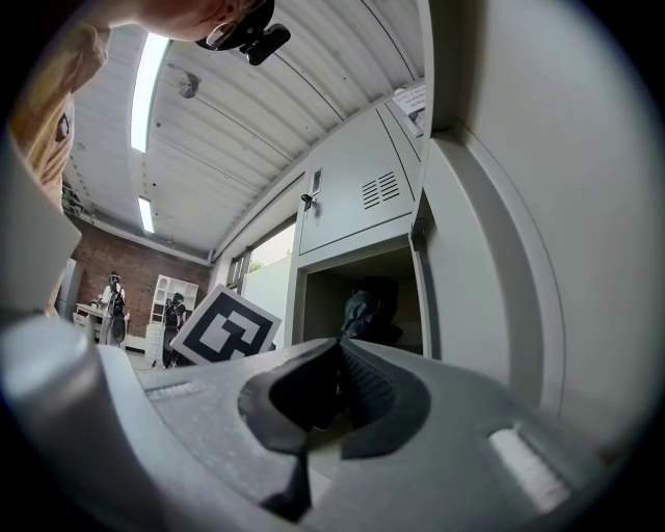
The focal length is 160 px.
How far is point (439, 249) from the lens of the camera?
14.5 centimetres

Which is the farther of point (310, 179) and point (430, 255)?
point (310, 179)

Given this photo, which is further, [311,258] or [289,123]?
[289,123]

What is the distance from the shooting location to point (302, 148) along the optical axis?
4.831 feet

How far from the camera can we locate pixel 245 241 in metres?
2.795

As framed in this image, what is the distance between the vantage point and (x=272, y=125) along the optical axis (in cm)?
120.3

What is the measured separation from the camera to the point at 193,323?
87 millimetres

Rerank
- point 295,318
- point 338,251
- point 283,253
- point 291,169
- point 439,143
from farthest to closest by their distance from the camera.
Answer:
point 283,253
point 291,169
point 295,318
point 338,251
point 439,143

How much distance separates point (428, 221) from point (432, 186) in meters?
0.078

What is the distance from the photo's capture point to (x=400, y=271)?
456 millimetres

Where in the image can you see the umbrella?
(371, 307)

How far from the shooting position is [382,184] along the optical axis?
25.8 cm

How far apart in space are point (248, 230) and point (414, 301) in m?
2.682

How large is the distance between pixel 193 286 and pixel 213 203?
2.587m

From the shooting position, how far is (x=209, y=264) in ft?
12.095

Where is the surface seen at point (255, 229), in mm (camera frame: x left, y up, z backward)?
(1317, 553, -2401)

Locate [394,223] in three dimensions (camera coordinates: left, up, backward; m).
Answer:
(-0.089, 0.058, -0.222)

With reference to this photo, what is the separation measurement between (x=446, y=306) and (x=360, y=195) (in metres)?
0.239
